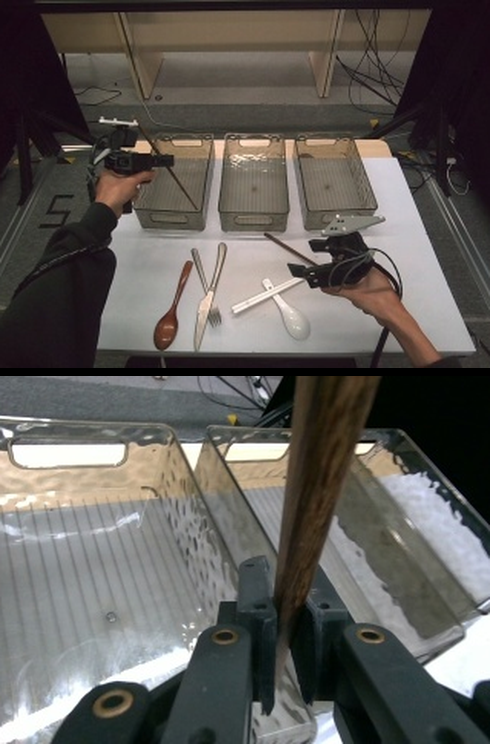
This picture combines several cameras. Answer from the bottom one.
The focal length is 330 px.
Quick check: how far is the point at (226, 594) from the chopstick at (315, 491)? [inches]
8.0 inches
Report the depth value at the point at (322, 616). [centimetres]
7.6 centimetres
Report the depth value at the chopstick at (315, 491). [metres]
0.052 metres
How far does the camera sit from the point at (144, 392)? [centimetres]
146.9 centimetres
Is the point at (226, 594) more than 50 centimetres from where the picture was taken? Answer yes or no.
no
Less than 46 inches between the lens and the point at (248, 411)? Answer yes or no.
no
